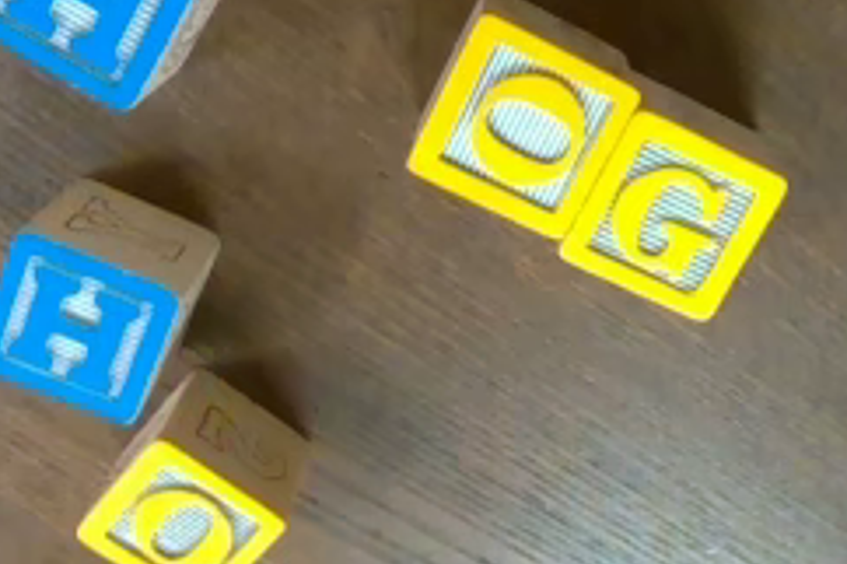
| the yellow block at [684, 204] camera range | 20 cm |
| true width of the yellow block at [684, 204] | 3 cm |
